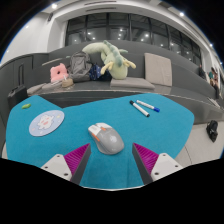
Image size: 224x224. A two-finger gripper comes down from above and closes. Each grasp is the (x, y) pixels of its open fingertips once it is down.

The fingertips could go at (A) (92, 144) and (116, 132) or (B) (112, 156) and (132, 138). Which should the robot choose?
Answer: A

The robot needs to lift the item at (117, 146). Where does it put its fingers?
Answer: [[100, 153], [122, 136]]

